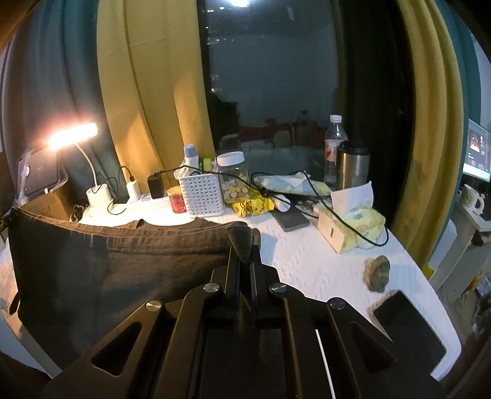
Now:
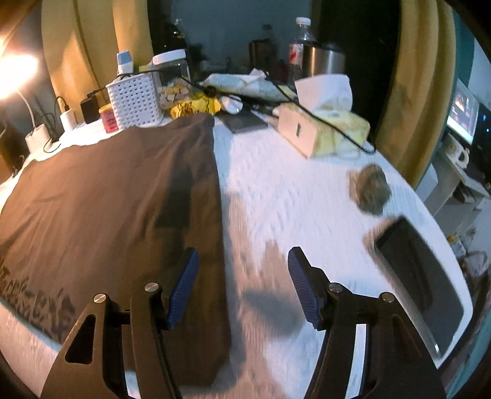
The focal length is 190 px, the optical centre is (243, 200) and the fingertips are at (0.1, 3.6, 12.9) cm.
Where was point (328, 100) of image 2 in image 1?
[354, 207]
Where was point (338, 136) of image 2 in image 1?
[359, 237]
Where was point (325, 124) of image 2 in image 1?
[350, 229]
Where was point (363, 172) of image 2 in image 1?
[375, 261]
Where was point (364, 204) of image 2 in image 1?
[371, 287]
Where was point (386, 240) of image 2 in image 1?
[382, 310]
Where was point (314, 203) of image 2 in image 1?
[338, 287]
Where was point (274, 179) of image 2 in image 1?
[314, 270]
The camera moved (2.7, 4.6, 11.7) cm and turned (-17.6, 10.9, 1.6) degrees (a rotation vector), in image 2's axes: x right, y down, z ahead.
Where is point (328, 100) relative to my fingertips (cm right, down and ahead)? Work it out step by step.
In image 1: (354, 207)
Lens distortion: too large to triangulate
Depth by eye: about 21.9 cm
Right of the camera: about 11.9 cm
Down from the camera: about -13.9 cm
From the fingertips = (right, down, depth) - fingertips = (11.9, -13.9, 21.9) - (0.1, 3.6, 12.9) = (11.8, -17.5, 9.0) cm
Would the fingertips close on that exact spot? no
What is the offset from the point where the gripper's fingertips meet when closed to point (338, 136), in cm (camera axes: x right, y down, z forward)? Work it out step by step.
In image 1: (359, 237)
Lens distortion: too large to triangulate
Depth by eye: about 21.8 cm
Right of the camera: about 12.7 cm
Down from the camera: about -8.5 cm
From the fingertips = (right, down, depth) - fingertips = (12.7, -8.5, 21.8) - (0.1, 3.6, 12.9) = (12.6, -12.1, 8.9) cm
Would the fingertips close on that exact spot? no
